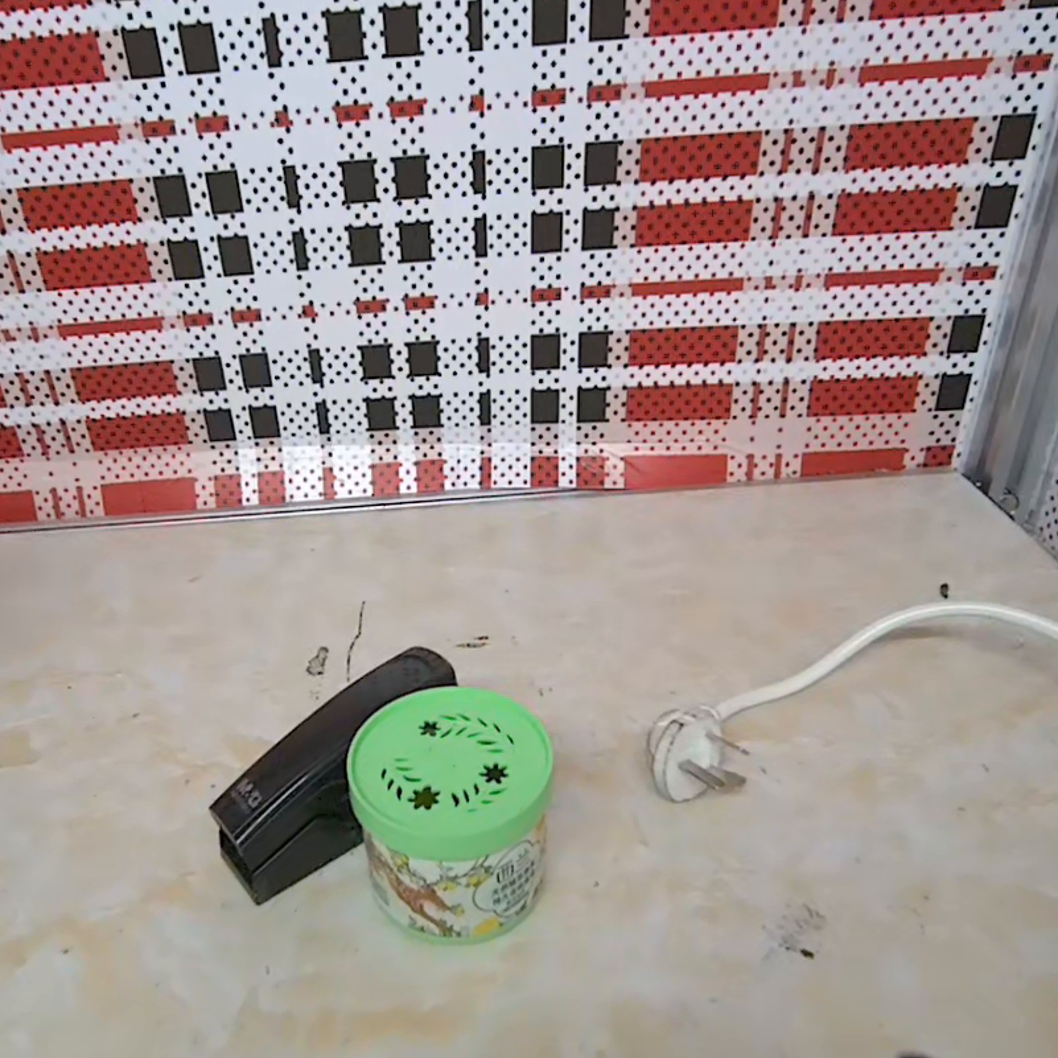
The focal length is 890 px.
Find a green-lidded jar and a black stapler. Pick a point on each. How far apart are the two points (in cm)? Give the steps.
Green-lidded jar: pixel (452, 756), depth ~ 29.4 cm
Black stapler: pixel (284, 816), depth ~ 30.6 cm
Offset across the image ~ 6.1 cm
Depth offset = 30.6 - 29.4 = 1.2 cm
Total distance = sqrt(offset across the image**2 + depth offset**2) = sqrt(6.1**2 + 1.2**2) = 6.2 cm
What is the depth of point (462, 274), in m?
0.55
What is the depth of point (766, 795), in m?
0.34
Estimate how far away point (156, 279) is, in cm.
54.6
